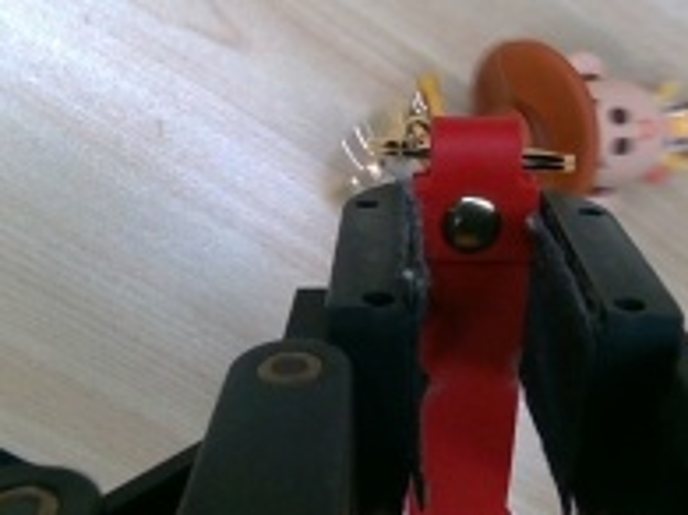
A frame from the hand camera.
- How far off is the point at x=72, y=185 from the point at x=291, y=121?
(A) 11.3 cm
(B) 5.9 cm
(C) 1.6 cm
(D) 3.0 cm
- (B)
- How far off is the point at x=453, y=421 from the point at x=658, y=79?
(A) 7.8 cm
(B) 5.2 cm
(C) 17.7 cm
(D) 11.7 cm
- (D)
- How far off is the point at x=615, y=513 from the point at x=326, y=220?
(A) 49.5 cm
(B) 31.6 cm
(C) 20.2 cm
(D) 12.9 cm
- (D)
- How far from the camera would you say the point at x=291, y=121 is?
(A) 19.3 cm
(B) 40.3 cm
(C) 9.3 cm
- (A)
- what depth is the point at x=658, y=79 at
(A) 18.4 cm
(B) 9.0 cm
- (A)
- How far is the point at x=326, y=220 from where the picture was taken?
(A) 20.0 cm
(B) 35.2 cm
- (A)
